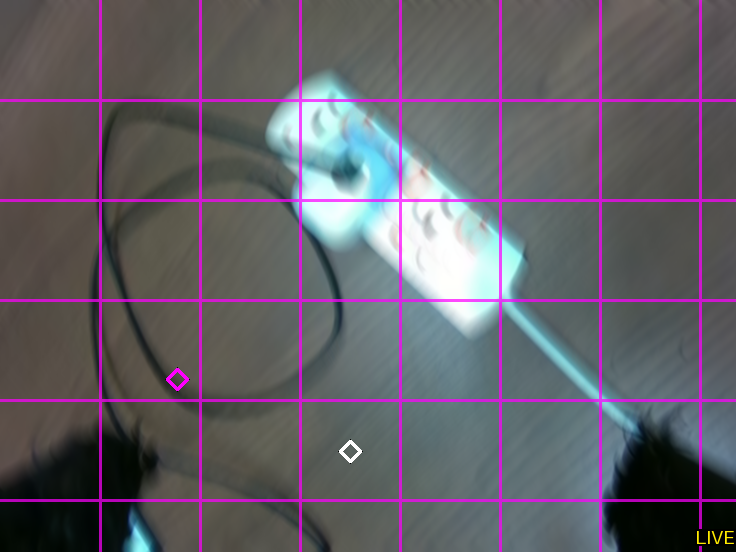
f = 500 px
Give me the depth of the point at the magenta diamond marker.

Around 430mm

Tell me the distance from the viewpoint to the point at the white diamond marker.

Around 390mm

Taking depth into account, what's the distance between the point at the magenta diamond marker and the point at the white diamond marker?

Around 162mm

